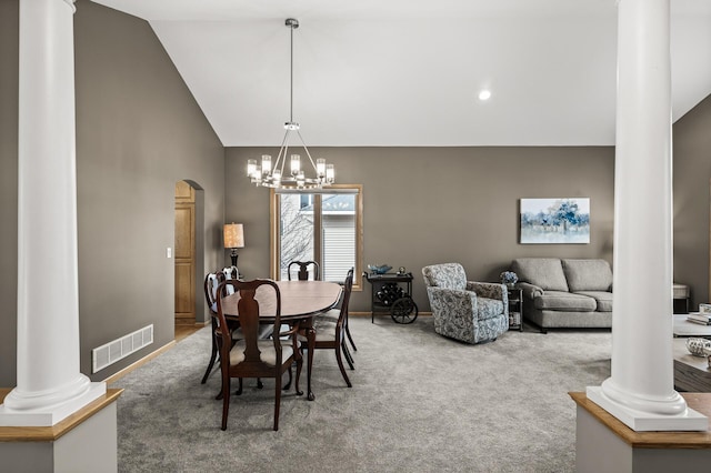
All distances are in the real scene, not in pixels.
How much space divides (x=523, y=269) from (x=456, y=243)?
108cm

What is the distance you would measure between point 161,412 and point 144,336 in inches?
53.5

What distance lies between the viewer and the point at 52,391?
4.96ft

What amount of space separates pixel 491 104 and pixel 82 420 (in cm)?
542

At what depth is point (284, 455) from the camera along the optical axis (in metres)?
2.13

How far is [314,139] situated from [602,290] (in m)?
4.98

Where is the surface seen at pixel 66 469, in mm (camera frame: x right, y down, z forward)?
(-1169, 940, 1453)

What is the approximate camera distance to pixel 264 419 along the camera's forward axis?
255 cm

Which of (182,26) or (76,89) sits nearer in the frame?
(76,89)

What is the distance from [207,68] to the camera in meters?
4.44

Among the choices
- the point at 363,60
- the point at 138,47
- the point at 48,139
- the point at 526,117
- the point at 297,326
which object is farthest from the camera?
the point at 526,117

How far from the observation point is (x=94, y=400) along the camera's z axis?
5.42 ft

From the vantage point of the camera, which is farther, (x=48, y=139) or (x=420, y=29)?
(x=420, y=29)

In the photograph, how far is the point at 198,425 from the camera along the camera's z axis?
2461 mm

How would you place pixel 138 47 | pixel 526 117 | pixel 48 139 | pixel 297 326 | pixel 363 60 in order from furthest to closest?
pixel 526 117
pixel 363 60
pixel 138 47
pixel 297 326
pixel 48 139

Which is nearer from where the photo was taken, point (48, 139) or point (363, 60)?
point (48, 139)

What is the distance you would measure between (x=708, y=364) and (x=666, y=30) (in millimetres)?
2413

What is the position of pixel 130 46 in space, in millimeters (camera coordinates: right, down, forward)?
(-2207, -1869, 3529)

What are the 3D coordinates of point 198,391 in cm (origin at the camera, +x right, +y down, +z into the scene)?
(-131, 129, 300)

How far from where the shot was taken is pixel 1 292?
8.11ft

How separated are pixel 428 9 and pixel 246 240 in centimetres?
421

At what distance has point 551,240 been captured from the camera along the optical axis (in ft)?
19.1

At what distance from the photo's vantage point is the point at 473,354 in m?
3.95
